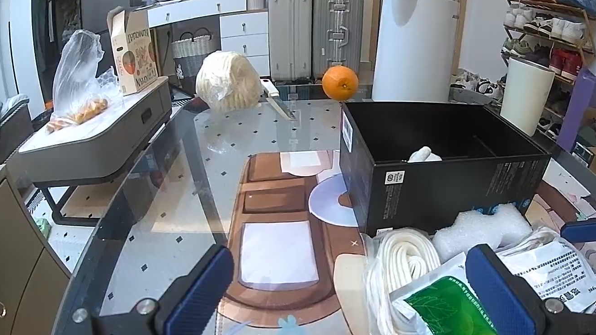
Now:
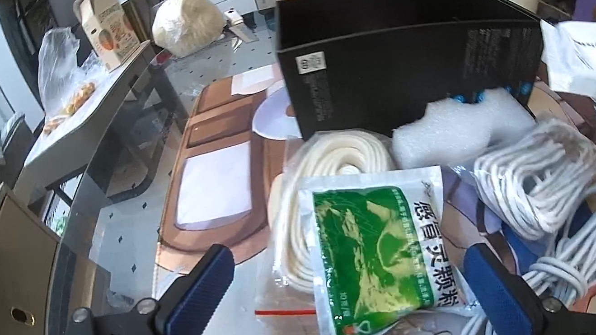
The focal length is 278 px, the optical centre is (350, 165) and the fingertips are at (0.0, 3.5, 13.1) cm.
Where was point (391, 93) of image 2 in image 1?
[436, 202]
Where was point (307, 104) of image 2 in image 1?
[380, 205]
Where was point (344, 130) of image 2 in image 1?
[402, 228]
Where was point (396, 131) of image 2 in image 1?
[438, 232]
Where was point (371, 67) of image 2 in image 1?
[431, 185]
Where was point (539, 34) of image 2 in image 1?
[543, 164]
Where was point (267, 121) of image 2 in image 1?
[322, 206]
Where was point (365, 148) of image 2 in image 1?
[422, 245]
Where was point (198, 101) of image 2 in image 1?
[247, 169]
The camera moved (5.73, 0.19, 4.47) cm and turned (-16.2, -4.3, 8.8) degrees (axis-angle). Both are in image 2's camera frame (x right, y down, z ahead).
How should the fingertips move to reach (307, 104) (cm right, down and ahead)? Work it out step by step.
In image 1: (380, 205)
Lens distortion: small
Without the rotation = (380, 205) rotated by (16.2, 4.3, -8.8) degrees = (401, 119)
Parallax in x = 401 - 307 = 94 px
Pixels from centre = 401 - 350 = 51 px
Depth = (focal length * move right - pixels from centre * move ahead) / parallax = (278 * 5.73 - 51 * 4.47) / 94 = (1592.94 - 227.97) / 94 = 1364.97 / 94 = 14.5 cm
Right of the camera = (x - centre x) * depth / focal length = (307 - 350) * 14.5 / 278 = -2.2 cm
Down from the camera = (y - centre y) * depth / focal length = (104 - 165) * 14.5 / 278 = -3.2 cm
Offset = (right, down, depth) - fingertips = (-2.2, -3.2, 14.5) - (0.0, 3.5, 13.1) = (-2.2, -6.7, 1.4) cm
Between the fingers? no
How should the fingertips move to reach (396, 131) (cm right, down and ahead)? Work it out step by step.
In image 1: (438, 232)
Lens distortion: too large to triangulate
Depth ≈ 15.1 cm
Right of the camera = (x - centre x) * depth / focal length = (396 - 350) * 15.1 / 278 = 2.5 cm
Down from the camera = (y - centre y) * depth / focal length = (131 - 165) * 15.1 / 278 = -1.8 cm
Offset = (right, down, depth) - fingertips = (2.5, -1.8, 15.1) - (0.0, 3.5, 13.1) = (2.5, -5.3, 2.0) cm
Between the fingers? no
